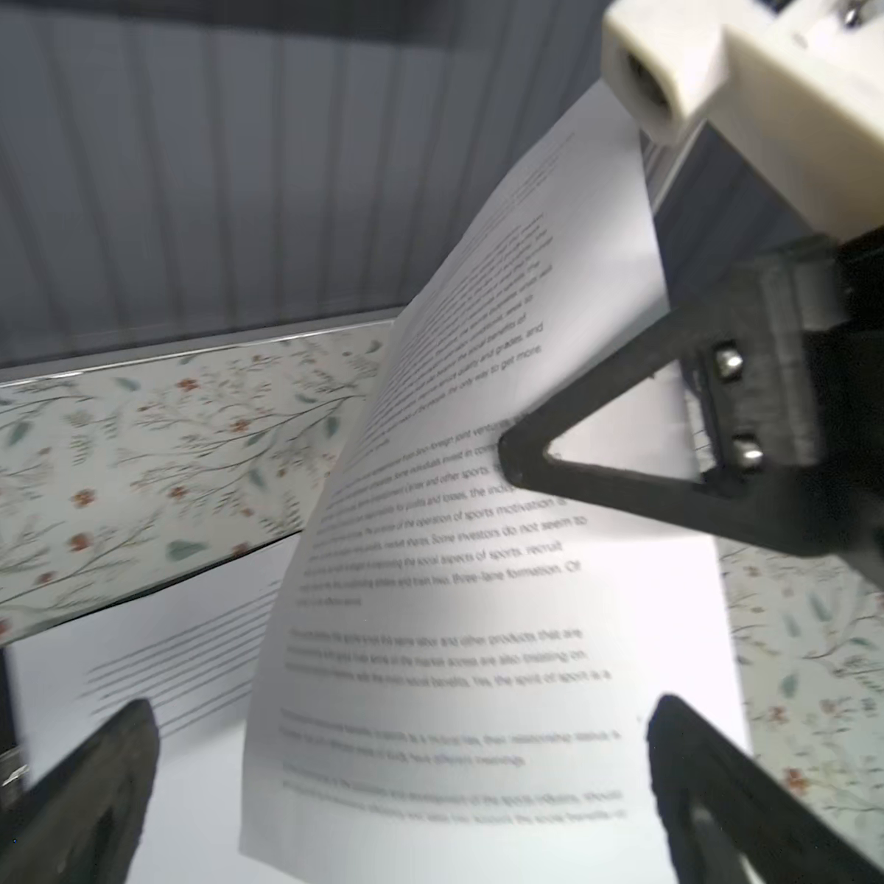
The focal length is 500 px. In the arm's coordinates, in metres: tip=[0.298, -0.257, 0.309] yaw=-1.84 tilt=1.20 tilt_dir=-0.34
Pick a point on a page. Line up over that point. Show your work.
Page: at (486, 628)
Going straight down, the gripper lands at: (316, 861)
Gap right in the image ~ 0.041 m
Gap up in the image ~ 0.043 m
Image right, in the arm's axes = (cos(yaw), sin(yaw)) = (cos(-1.84), sin(-1.84)) = (-0.266, -0.964)
Image up, in the arm's axes = (-sin(yaw), cos(yaw)) = (0.964, -0.266)
Move = gap right * image right + gap up * image up = 0.041 * (-0.266, -0.964) + 0.043 * (0.964, -0.266) = (0.031, -0.051) m
New position = tip + move = (0.298, -0.257) + (0.031, -0.051) = (0.329, -0.308) m
Distance to move = sqrt(0.031**2 + (-0.051)**2) = 0.060 m
Lined up already (within 0.02 m)? 0.060 >= 0.02, so no
